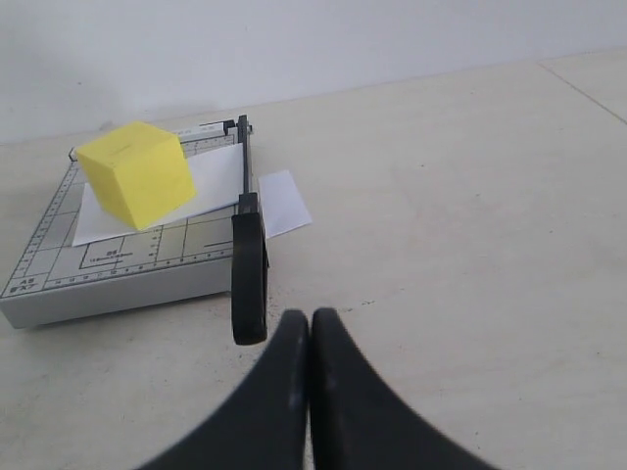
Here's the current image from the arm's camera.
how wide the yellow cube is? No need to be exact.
roughly 83 millimeters
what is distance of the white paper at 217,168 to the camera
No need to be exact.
The camera is 457 millimeters from the white paper at 217,168.
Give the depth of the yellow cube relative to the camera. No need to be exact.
Roughly 369 millimeters from the viewpoint.
